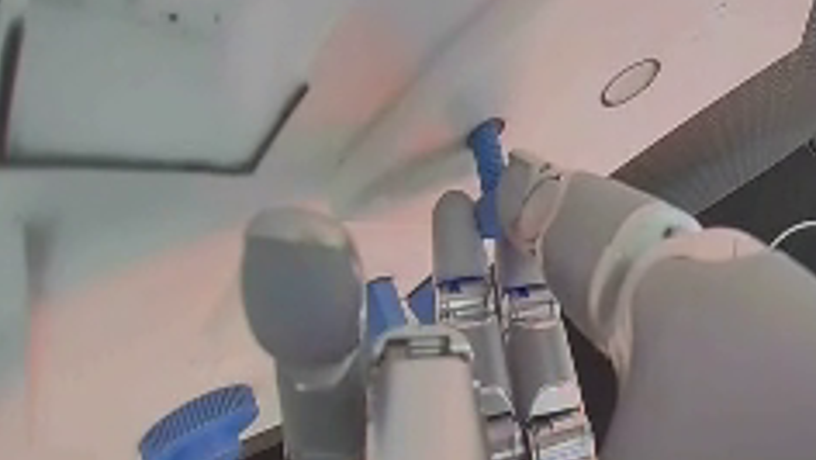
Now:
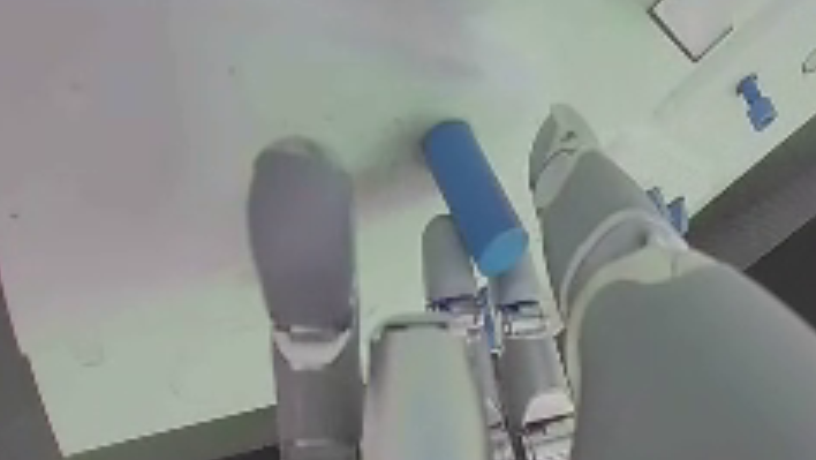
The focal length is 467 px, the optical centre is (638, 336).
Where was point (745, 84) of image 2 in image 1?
[485, 140]
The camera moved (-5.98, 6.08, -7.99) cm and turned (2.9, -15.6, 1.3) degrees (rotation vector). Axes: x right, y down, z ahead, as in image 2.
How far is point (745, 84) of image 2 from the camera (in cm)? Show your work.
Same point in image 1: (485, 140)
Lens distortion: too large to triangulate
Estimated depth ≈ 20.8 cm
